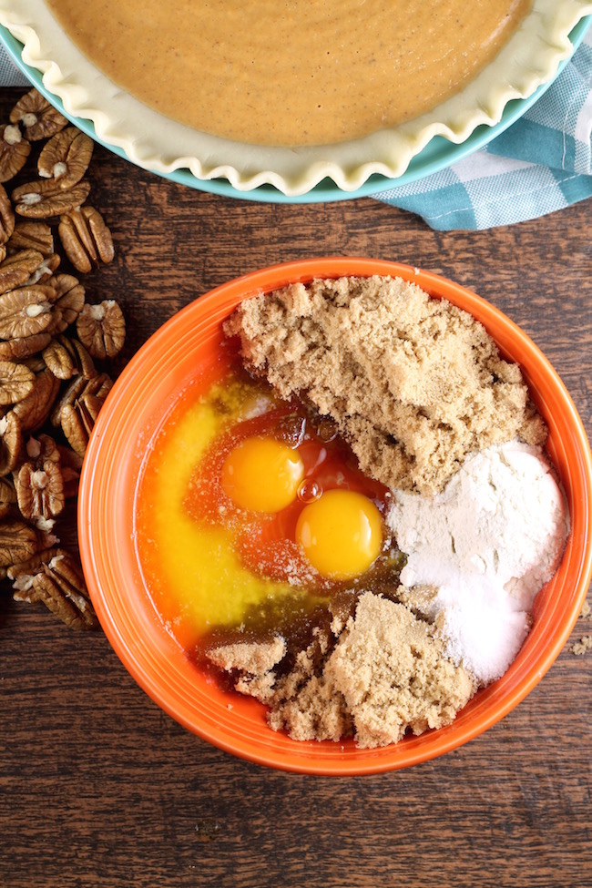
Q: So how long's the brown sugar mound at pixel (x=389, y=374)?
1: 24.8 cm 2: 12.1 cm 3: 5.9 cm
A: 2: 12.1 cm
Q: Please work out how wide the raw egg at pixel (x=340, y=534) is.
1: 0.4 cm 2: 1.6 cm 3: 3.4 cm 4: 0.8 cm
A: 3: 3.4 cm
Q: Judging by the image, how wide do you think the white flour at pixel (x=484, y=550) is?
1: 4.1 cm 2: 6.0 cm 3: 8.9 cm 4: 13.2 cm
A: 2: 6.0 cm
Q: What's the actual width across the pecan half at pixel (x=56, y=587)?
1: 4.1 cm 2: 2.0 cm
A: 2: 2.0 cm
